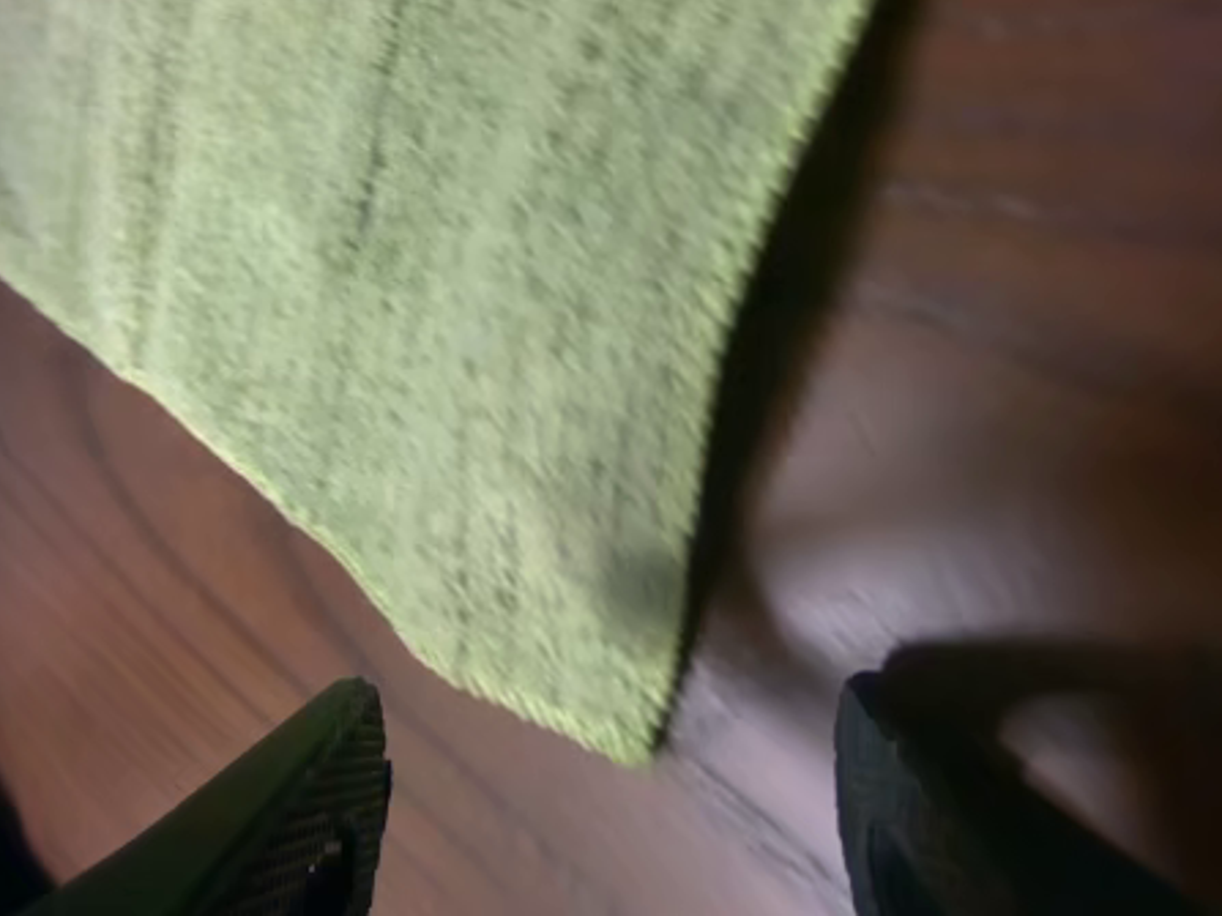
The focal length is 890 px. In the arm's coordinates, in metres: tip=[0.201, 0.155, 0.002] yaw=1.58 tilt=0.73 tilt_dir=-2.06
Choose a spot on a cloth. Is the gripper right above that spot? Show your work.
Cloth: at (367, 168)
Where the gripper would land: (695, 691)
Error right in the image ≈ -0.060 m
Error up in the image ≈ 0.069 m
Image right, in the arm's axes = (cos(yaw), sin(yaw)) = (cos(1.58), sin(1.58)) = (-0.009, 1.000)
Image up, in the arm's axes = (-sin(yaw), cos(yaw)) = (-1.000, -0.009)
Move = error right * image right + error up * image up = -0.060 * (-0.009, 1.000) + 0.069 * (-1.000, -0.009) = (-0.068, -0.061) m
Target = tip + move = (0.201, 0.155) + (-0.068, -0.061) = (0.133, 0.094) m
Distance to move = sqrt((-0.068)^2 + (-0.061)^2) = 0.091 m
Lined up (within 0.02 m)? 0.091 >= 0.02, so no
